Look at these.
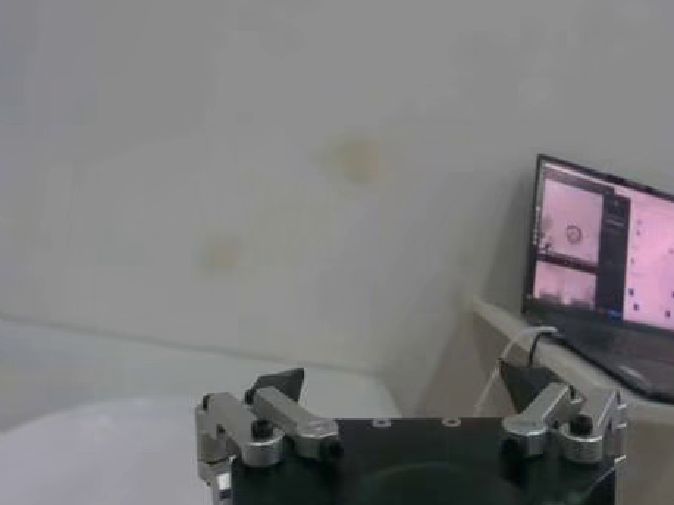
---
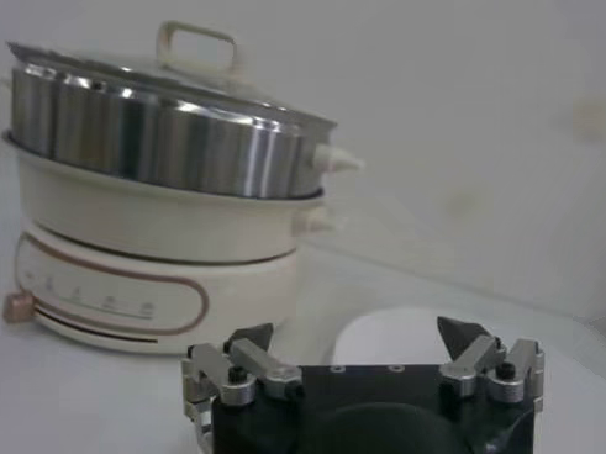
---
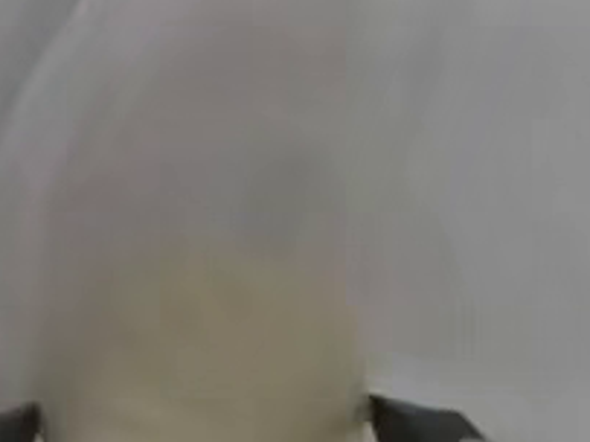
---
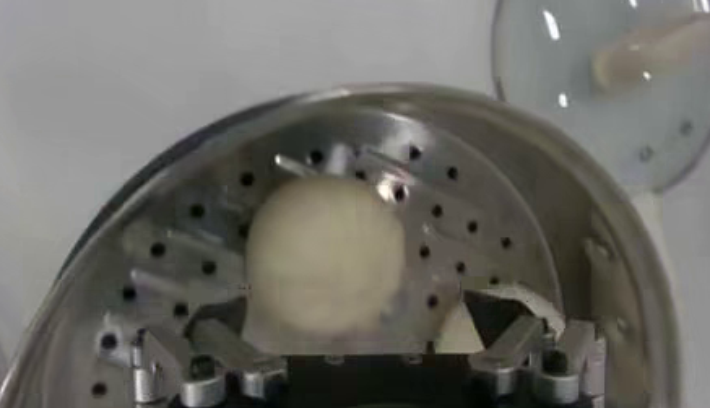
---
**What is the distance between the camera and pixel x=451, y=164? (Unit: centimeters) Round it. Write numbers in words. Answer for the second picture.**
Sixty-seven centimetres

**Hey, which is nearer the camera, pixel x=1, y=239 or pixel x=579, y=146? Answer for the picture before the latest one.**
Pixel x=1, y=239

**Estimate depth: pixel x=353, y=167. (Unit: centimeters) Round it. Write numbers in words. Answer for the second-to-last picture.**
Twenty-five centimetres

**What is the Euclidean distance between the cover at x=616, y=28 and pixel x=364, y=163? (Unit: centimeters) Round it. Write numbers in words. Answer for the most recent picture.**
Thirty-six centimetres

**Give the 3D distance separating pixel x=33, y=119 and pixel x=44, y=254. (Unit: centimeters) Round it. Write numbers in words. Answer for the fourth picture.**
Nine centimetres

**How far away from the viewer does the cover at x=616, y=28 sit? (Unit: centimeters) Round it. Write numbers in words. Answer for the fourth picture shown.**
Fifty centimetres

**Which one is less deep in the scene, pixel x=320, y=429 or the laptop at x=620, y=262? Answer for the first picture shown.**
Pixel x=320, y=429

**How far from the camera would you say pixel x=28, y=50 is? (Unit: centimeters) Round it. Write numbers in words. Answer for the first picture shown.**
Sixty-five centimetres

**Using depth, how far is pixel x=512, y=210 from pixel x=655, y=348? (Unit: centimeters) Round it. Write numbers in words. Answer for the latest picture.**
Ten centimetres

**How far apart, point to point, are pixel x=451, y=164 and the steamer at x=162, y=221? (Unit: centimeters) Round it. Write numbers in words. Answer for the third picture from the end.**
Fifty-one centimetres

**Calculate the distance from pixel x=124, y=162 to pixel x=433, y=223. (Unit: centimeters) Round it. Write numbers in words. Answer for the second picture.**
Fifty-three centimetres

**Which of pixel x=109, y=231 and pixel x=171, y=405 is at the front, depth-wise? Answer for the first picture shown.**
Pixel x=171, y=405

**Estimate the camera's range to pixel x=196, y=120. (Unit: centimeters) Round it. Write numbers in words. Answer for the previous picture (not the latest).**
Twenty-four centimetres

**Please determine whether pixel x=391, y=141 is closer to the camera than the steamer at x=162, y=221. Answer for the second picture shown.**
No

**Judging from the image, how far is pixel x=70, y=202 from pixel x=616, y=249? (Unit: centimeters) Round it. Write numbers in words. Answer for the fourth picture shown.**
Thirty-four centimetres

